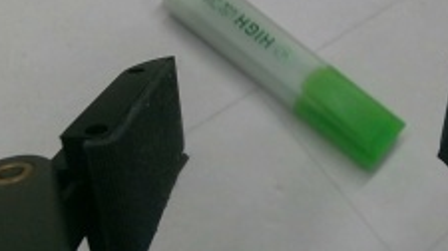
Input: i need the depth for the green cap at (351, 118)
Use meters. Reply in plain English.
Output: The green cap at (351, 118) appears at a camera distance of 0.165 meters.
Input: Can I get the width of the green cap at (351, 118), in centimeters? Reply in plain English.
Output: The width across the green cap at (351, 118) works out to 2.2 centimeters.
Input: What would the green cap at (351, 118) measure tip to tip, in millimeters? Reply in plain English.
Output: Lengthwise, the green cap at (351, 118) comes in at around 41 millimeters.
